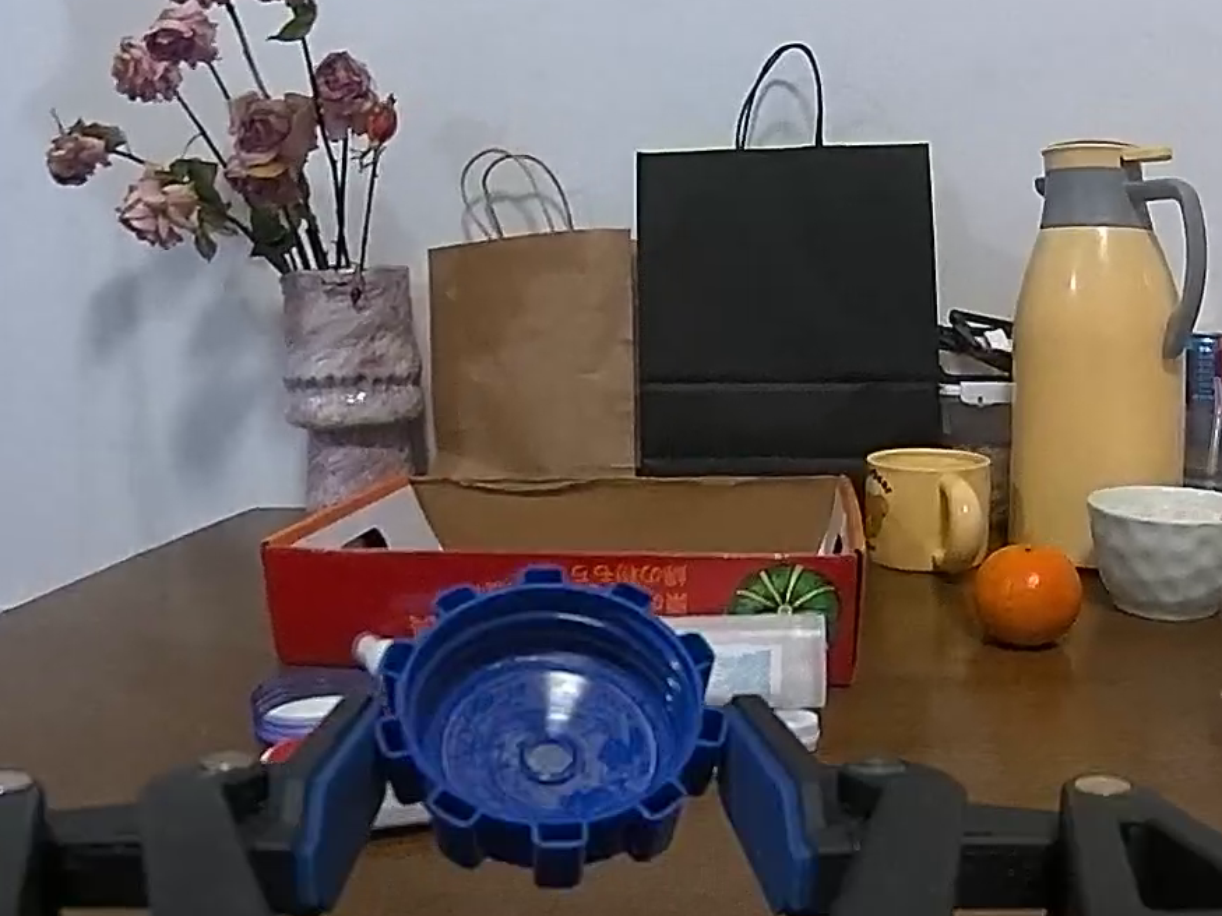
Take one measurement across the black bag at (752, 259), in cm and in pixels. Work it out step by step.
Real size ≈ 25.2 cm
Endpoints: (636, 261), (933, 257)
Size in pixels = sqrt((933 - 636)^2 + (261 - 257)^2) = 297 px
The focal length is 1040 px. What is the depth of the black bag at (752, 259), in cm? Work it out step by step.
Distance = focal length * real size / size in pixels = 1040 * 25.2 / 297 = 88.2 cm
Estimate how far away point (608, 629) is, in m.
0.153
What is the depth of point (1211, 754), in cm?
38.9
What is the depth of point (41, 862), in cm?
7.8
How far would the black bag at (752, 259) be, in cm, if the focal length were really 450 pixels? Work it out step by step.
Distance = focal length * real size / size in pixels = 450 * 25.2 / 297 = 38.2 cm
